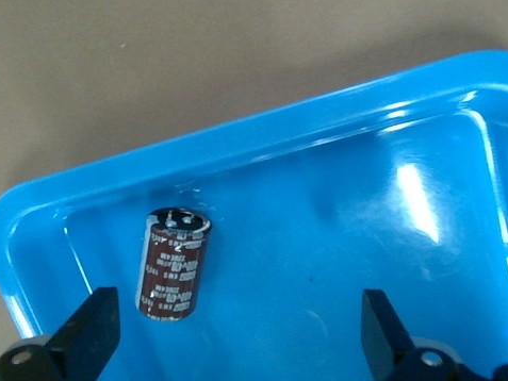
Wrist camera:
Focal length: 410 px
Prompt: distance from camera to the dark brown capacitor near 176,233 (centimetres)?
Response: 17.8 cm.

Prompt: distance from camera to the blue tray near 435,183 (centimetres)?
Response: 18.6 cm.

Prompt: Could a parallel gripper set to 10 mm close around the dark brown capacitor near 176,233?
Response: No.

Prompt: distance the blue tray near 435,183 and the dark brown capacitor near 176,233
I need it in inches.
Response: 4.6 in.

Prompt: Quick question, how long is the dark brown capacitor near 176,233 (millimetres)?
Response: 51 mm.

